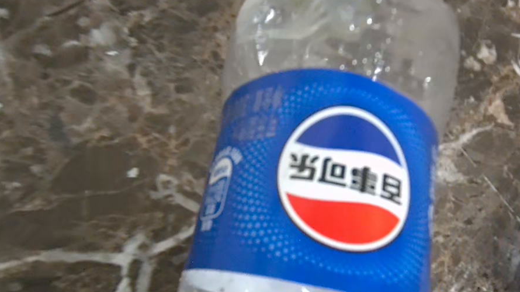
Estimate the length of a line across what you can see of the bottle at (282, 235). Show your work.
Real size ≈ 4.7 cm
Opposite edges: (196, 228), (430, 249)
Size in pixels = √((430 − 196)² + (249 − 228)²) = 235 px
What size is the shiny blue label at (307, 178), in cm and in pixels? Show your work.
Real size ≈ 4.7 cm
Opposite edges: (213, 159), (432, 205)
Size in pixels = √((432 − 213)² + (205 − 159)²) = 224 px
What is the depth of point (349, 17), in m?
0.087
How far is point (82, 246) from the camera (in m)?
0.139
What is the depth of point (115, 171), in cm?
15.0
